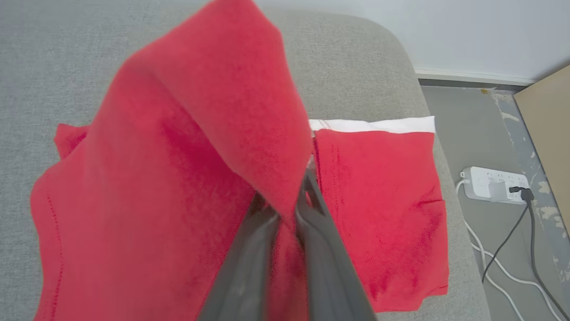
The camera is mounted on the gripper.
**Question:** Ranking the spot at <25, 140> and the spot at <284, 17> by distance from the camera, which comes out farther? Tell me briefly.
**Answer:** The spot at <284, 17>, by depth.

**Question:** Which sits further from the lens, the spot at <464, 55> or the spot at <437, 222>? Answer in a sentence.
**Answer:** That's the spot at <464, 55>.

**Question:** Of the spot at <29, 178> and the spot at <564, 257>, which sits deeper in the scene? Tell me briefly.
**Answer:** The spot at <564, 257>, I'd say.

**Question:** For the log: distance between the spot at <284, 17> and the spot at <32, 133>? Round it. Tell me briefly.
**Answer:** Estimated: 0.27 metres.

**Question:** Estimate the distance between the camera and the spot at <32, 133>. Round it. Answer in a sentence.
**Answer:** The camera is 0.20 metres from the spot at <32, 133>.

